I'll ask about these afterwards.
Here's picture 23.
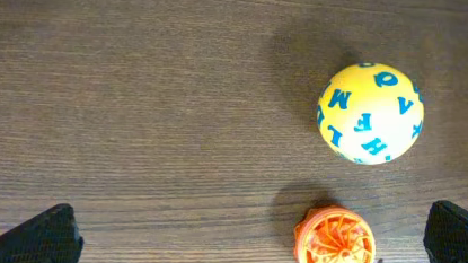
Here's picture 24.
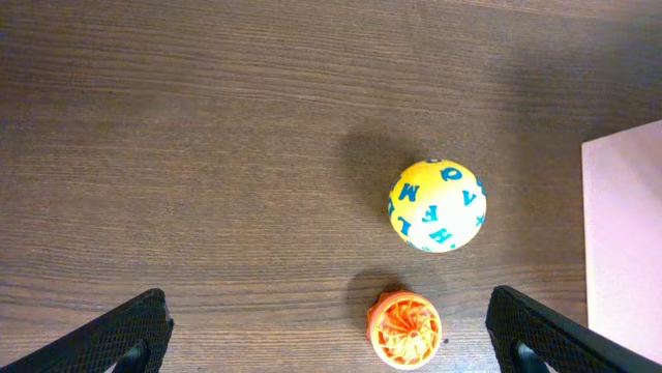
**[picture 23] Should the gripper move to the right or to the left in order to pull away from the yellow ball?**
left

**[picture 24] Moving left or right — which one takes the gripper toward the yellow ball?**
right

